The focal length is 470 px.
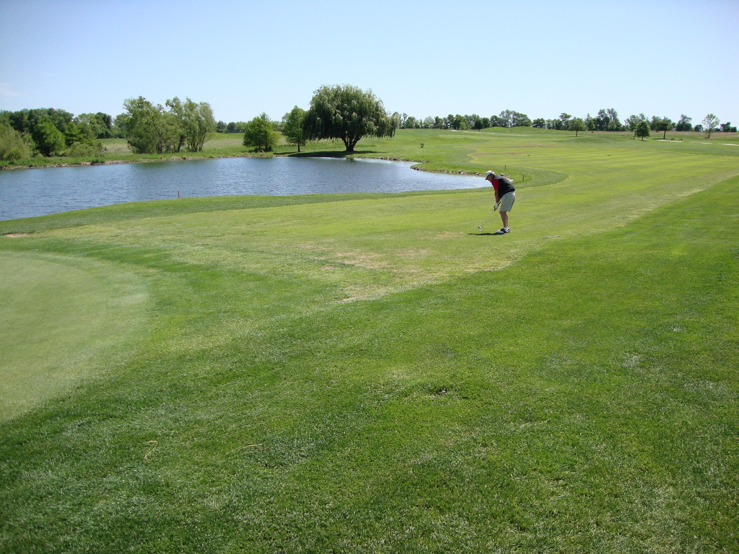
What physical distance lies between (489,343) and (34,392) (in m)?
6.28

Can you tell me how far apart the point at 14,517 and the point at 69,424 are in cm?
139

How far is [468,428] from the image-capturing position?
5207 mm

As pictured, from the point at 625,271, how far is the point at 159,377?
9.65m

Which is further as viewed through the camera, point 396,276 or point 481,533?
point 396,276

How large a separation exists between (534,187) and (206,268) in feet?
88.4

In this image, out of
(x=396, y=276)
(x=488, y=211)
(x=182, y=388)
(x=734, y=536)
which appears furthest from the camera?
(x=488, y=211)

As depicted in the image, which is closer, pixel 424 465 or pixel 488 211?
pixel 424 465

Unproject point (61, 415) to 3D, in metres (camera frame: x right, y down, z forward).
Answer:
(-3.76, 1.69, 5.77)

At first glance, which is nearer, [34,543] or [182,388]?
[34,543]

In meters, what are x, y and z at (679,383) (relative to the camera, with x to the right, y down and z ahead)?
(3.90, 1.34, 5.94)

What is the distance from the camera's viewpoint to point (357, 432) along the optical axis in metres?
5.22

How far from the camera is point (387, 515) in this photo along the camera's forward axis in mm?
4172

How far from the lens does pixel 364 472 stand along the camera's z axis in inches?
182

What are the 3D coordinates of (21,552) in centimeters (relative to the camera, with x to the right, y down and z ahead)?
(-295, 234, 400)

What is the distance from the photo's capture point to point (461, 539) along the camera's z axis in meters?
3.94

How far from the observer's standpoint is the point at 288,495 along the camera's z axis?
445 cm

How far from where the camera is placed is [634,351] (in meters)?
6.76

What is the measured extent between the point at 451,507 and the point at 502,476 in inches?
24.9

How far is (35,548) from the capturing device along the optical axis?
4.04 metres

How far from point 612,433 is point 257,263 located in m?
9.90

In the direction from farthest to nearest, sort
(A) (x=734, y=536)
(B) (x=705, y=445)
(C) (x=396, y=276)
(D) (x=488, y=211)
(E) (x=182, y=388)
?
(D) (x=488, y=211)
(C) (x=396, y=276)
(E) (x=182, y=388)
(B) (x=705, y=445)
(A) (x=734, y=536)

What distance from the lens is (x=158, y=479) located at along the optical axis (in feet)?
15.4
